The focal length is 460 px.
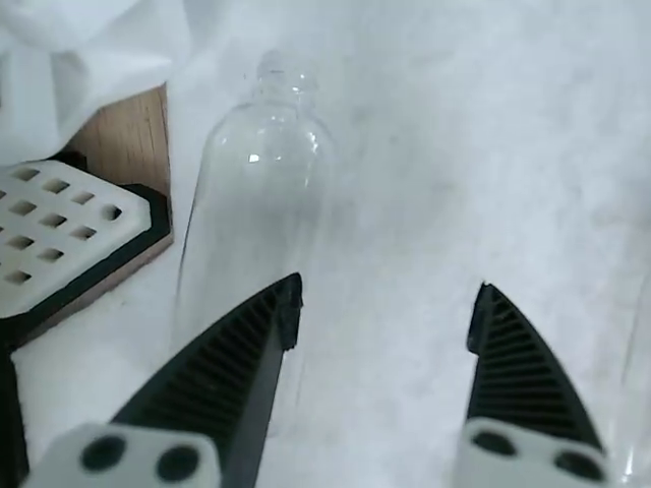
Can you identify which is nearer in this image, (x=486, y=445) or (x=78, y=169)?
(x=486, y=445)

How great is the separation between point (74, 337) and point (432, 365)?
127 mm

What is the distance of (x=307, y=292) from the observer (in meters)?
0.163

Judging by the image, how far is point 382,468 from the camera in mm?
163

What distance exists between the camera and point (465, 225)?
0.570 feet

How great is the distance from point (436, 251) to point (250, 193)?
72mm

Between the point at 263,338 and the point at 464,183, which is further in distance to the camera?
the point at 464,183

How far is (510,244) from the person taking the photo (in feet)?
0.580

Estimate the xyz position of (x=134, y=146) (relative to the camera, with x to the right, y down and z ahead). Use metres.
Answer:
(-0.072, -0.036, 0.168)

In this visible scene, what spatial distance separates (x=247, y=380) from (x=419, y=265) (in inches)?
3.54

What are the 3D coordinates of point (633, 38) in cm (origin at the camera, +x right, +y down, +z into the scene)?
(12.6, -8.7, 19.2)

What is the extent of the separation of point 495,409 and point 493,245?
98 millimetres

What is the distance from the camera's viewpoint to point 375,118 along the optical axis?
0.556ft

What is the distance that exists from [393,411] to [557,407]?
87mm

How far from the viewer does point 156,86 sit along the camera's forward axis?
6.60 inches

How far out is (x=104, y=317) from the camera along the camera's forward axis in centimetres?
16.0

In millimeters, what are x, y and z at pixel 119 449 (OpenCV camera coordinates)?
(-34, 33, 74)

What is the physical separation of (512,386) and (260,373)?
0.054 meters

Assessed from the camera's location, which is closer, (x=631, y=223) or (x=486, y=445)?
(x=486, y=445)

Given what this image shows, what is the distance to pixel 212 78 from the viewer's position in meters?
0.165

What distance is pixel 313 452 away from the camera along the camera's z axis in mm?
159

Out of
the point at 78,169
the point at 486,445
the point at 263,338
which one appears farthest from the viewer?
the point at 78,169

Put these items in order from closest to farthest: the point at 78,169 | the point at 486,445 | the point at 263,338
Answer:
the point at 486,445, the point at 263,338, the point at 78,169
